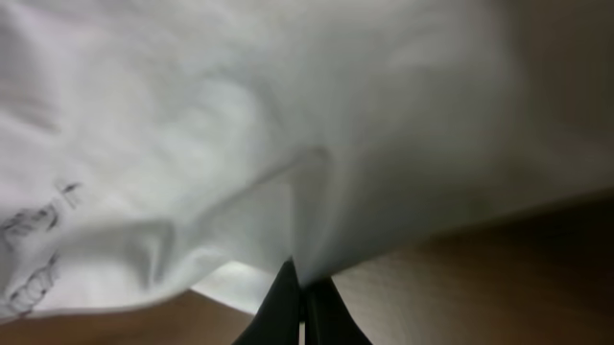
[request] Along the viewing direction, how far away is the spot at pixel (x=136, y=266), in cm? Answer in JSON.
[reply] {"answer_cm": 16.7}
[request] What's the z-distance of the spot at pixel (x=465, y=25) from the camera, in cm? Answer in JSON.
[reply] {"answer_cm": 11.8}
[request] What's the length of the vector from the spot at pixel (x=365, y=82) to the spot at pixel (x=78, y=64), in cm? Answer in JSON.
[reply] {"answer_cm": 15.8}
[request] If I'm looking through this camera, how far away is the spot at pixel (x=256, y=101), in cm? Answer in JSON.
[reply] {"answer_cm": 14.3}
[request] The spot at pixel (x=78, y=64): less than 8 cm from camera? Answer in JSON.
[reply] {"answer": false}
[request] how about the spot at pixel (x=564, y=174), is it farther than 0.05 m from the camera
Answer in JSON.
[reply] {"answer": true}
